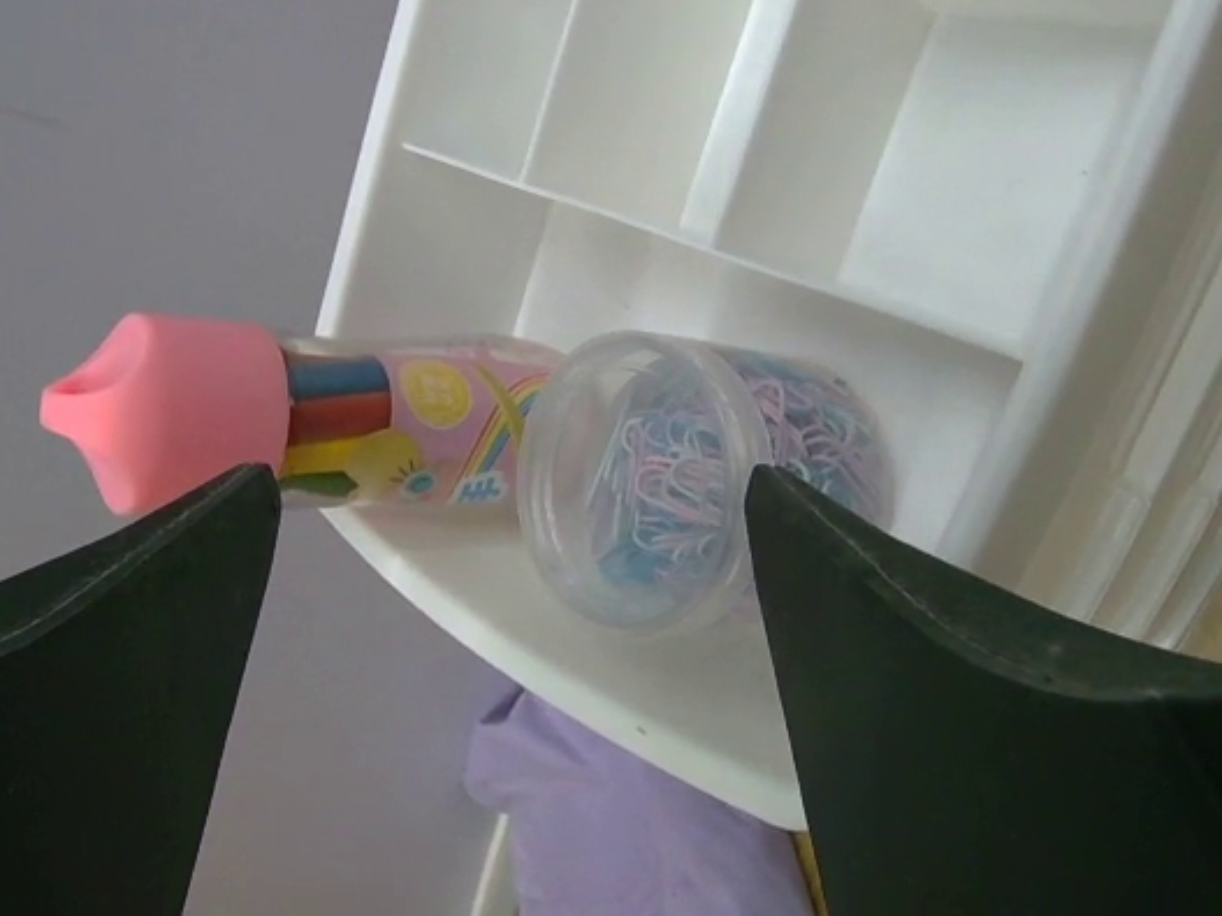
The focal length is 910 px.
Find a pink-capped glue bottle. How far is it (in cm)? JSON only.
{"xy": [184, 400], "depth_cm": 17.9}
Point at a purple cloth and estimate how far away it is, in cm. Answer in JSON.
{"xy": [613, 835], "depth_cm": 45.9}
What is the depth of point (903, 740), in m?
0.086
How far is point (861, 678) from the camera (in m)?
0.097
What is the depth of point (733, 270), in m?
0.225
